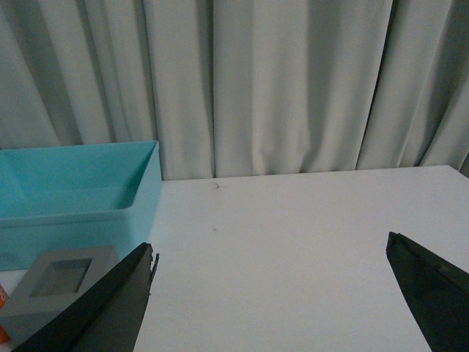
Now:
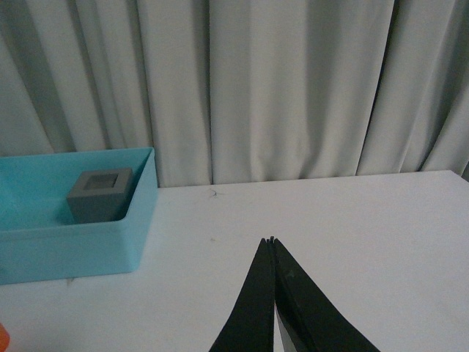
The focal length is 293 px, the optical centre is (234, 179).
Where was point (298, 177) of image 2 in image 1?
[299, 170]
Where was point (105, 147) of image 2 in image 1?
[111, 141]
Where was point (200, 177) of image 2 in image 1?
[203, 170]
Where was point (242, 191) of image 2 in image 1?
[244, 185]
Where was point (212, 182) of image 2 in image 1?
[214, 176]
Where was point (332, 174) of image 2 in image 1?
[332, 169]
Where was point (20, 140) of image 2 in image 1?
[29, 133]
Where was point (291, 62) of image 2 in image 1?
[292, 58]
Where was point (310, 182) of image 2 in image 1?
[310, 176]
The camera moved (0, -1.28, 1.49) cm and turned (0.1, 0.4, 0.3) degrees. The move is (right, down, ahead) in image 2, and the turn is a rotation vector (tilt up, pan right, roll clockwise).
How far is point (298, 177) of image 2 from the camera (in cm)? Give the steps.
In image 1: (299, 170)
Lens distortion: small
Without the rotation = (299, 170) rotated by (-0.1, -0.4, -0.3) degrees = (297, 170)
Shift in y = 170 − 177 = -7 px, too small to triangulate
Depth by eye ≈ 66.9 cm
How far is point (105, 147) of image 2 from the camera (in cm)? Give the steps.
In image 1: (111, 141)
Lens distortion: small
Without the rotation = (111, 141) rotated by (-0.1, -0.4, -0.3) degrees = (108, 142)
Shift in y = 142 − 147 = -5 px, too small to triangulate
Depth by eye ≈ 59.3 cm
